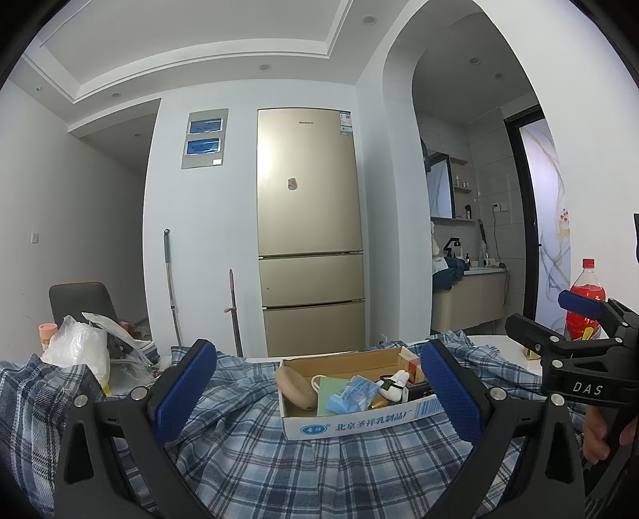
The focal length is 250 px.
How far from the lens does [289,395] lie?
0.977 feet

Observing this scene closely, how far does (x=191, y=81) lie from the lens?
1.378m

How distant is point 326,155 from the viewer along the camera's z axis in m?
1.184

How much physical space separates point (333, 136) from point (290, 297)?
877 millimetres

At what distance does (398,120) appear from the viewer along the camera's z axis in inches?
52.47

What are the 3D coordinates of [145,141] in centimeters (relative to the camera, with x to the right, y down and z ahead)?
(-209.6, -153.8, 209.3)

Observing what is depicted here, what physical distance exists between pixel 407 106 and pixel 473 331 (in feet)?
6.435

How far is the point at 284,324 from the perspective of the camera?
118.6 cm

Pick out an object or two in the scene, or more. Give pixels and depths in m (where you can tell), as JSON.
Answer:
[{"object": "chair", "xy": [80, 300]}, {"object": "small white plush", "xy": [395, 385], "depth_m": 0.308}, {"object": "shallow cardboard box", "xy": [360, 421], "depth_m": 0.257}, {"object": "blue packet", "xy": [352, 395], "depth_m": 0.280}, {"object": "blue plaid shirt", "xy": [304, 463], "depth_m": 0.209}, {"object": "gold fridge", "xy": [310, 228], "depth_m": 1.186}]

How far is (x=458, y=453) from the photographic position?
0.187 metres

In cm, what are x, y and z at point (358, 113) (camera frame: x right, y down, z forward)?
(32.4, -130.0, 173.4)

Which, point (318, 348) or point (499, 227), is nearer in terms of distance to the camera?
point (318, 348)

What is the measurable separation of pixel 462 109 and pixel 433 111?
0.296 m

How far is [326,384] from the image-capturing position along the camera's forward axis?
341 millimetres

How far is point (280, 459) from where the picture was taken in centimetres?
21.7

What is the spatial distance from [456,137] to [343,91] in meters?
1.214

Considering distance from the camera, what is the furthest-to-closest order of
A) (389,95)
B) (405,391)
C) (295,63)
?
(295,63) → (389,95) → (405,391)

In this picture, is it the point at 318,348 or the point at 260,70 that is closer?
the point at 318,348
